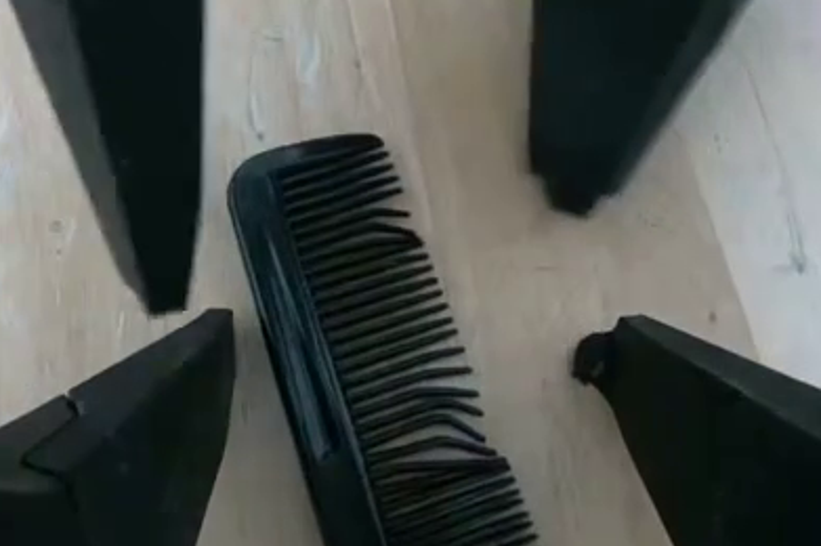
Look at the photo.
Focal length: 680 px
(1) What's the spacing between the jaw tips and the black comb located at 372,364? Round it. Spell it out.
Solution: one centimetre
